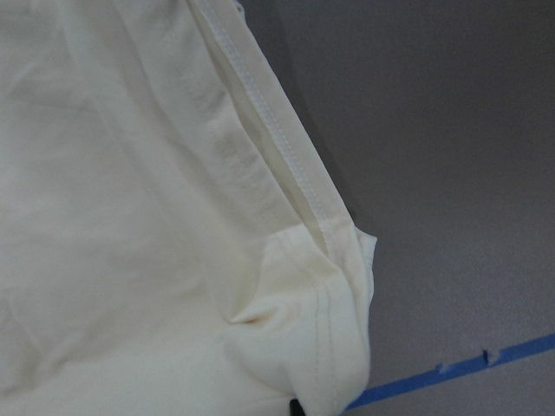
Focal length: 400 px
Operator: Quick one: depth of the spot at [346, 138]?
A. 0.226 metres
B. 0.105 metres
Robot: A
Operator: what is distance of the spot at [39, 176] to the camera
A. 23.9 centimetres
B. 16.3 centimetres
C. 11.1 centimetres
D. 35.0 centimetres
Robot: A
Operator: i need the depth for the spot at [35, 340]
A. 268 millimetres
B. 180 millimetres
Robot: A
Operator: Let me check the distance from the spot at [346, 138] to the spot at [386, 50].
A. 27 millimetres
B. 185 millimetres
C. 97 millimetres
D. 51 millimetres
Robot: D
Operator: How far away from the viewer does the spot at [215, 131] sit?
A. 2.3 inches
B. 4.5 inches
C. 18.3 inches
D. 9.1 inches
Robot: D
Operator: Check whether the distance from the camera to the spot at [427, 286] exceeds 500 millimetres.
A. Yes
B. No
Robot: B
